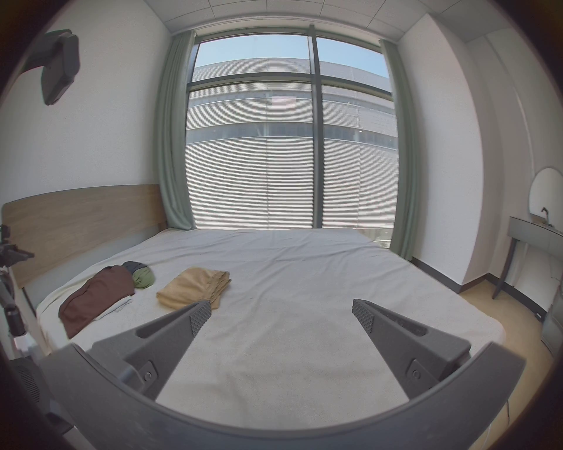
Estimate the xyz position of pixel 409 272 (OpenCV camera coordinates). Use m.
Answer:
(0.648, 0.238, 0.603)

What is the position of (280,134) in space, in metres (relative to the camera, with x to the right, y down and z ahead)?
(-0.002, -0.914, 1.398)

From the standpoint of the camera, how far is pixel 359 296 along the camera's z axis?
490mm

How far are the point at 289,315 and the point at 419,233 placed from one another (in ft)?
5.509

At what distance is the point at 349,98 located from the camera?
1.268 meters

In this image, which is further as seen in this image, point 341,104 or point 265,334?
point 341,104

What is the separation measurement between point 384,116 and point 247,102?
1.511 metres

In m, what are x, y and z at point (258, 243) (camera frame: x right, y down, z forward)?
(-0.159, 0.125, 1.077)

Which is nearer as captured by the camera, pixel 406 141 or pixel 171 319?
pixel 171 319

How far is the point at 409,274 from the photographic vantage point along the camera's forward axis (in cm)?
58.6

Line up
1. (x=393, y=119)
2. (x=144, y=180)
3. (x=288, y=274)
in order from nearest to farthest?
(x=288, y=274) → (x=144, y=180) → (x=393, y=119)

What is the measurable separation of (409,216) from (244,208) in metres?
1.762

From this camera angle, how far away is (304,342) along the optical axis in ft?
1.080

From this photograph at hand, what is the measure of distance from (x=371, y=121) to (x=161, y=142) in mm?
2181

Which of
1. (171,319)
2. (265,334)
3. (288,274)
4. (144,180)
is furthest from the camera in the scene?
(144,180)

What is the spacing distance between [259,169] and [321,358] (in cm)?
149.7

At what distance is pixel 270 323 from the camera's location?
39.7 cm

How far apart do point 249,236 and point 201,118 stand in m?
1.361

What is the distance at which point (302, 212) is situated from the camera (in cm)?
159.0

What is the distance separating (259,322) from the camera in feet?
1.323

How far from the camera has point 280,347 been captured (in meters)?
0.317

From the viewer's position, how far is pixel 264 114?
4.390ft

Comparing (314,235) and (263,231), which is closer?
(314,235)
